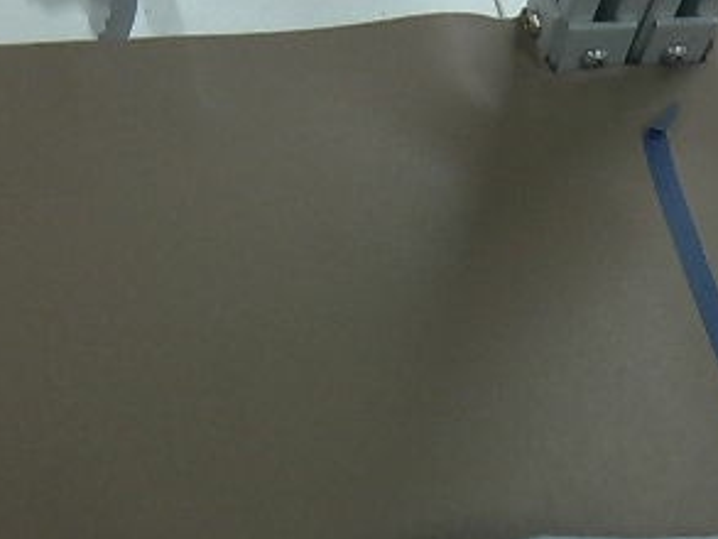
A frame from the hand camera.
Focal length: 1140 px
Q: Out of pixel (559,79) and pixel (133,339), which is closer in?
A: Pixel (133,339), I think.
Q: Compare pixel (30,1) with pixel (643,118): which one is closer to the camera?
A: That would be pixel (643,118).
Q: distance pixel (626,23) and pixel (133,339)
In metres, please.
A: Roughly 0.204 m in a straight line.
Q: Guess how far pixel (452,273) is from the lens. In metres, please.
A: 0.374 m or so.
Q: Tell me how far into the scene pixel (648,30) sits, measured from the camera. In metres, please.
A: About 0.414 m from the camera.
